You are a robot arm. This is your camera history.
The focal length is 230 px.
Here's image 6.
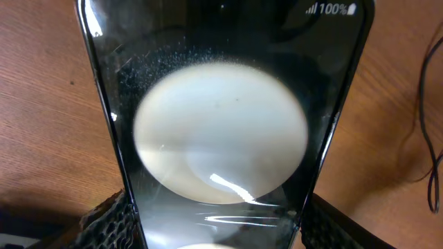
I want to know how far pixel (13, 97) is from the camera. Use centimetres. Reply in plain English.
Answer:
Estimated at 20.7 centimeters.
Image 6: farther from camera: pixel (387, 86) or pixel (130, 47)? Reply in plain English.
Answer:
That would be pixel (387, 86).
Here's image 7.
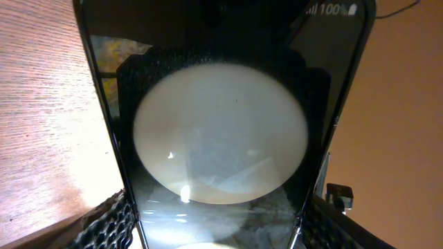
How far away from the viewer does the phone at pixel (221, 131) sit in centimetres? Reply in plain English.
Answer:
The phone at pixel (221, 131) sits about 7.6 centimeters away.
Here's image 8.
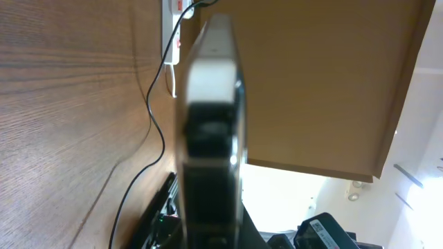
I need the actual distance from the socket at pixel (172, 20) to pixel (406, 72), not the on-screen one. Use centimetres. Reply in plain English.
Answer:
About 75.4 centimeters.
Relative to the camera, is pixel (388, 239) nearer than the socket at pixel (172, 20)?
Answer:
no
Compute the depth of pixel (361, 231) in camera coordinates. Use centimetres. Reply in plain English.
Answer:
Somewhere near 262.6 centimeters.
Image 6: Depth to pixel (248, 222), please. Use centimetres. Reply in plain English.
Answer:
Roughly 9.6 centimeters.
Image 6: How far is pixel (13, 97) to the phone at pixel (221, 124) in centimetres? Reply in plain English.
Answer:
Roughly 23.7 centimeters in a straight line.
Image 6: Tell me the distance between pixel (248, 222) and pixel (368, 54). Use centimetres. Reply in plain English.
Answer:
Somewhere around 29.8 centimeters.
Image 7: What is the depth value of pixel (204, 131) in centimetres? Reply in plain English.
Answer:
7.6 centimeters, roughly.
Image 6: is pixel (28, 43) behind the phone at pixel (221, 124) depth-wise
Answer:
yes
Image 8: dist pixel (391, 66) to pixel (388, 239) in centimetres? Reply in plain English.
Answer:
Straight line: 280.0 centimeters.
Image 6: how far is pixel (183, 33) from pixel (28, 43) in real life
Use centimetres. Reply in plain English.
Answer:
Estimated: 21.5 centimeters.
